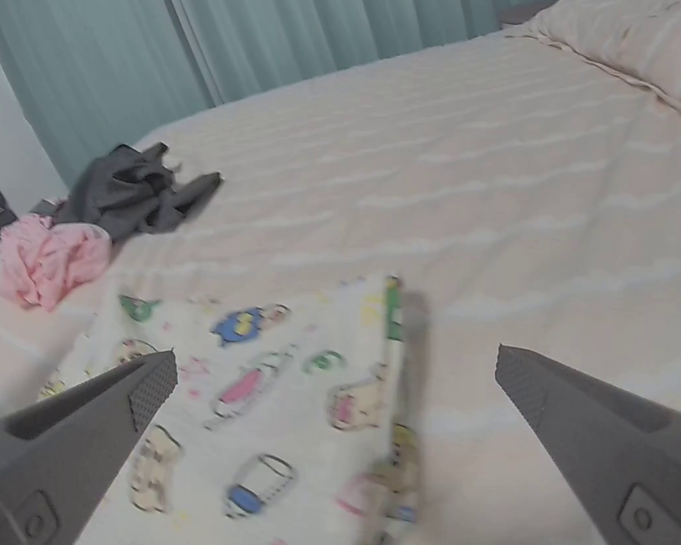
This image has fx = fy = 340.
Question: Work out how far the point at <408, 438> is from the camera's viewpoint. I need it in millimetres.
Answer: The depth is 182 mm.

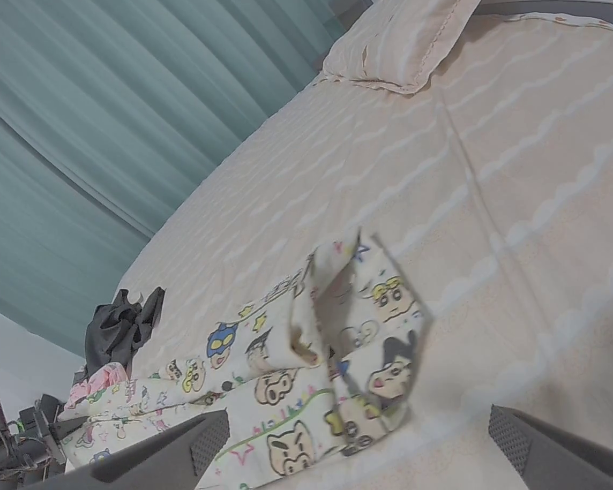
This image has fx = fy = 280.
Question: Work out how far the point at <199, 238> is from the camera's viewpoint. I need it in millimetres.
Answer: The depth is 737 mm.

